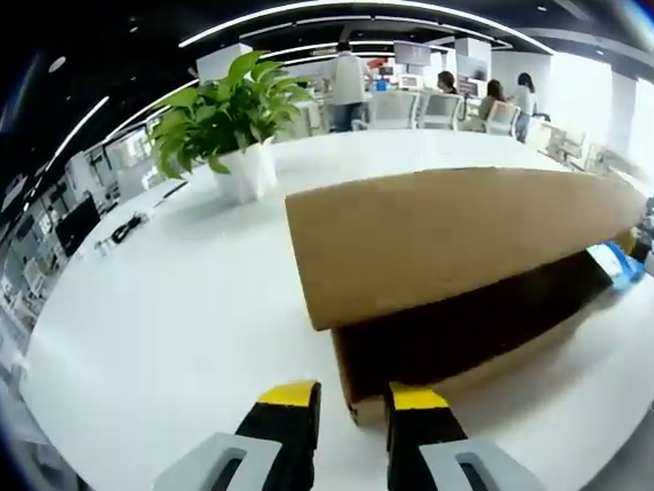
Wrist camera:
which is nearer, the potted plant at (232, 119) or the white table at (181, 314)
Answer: the white table
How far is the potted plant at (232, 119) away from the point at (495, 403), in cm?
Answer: 57.7 cm
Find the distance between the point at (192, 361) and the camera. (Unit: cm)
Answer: 23.4 cm
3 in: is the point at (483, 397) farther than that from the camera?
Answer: yes
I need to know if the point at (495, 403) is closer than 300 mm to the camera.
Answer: yes
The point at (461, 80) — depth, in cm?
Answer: 246.3 cm
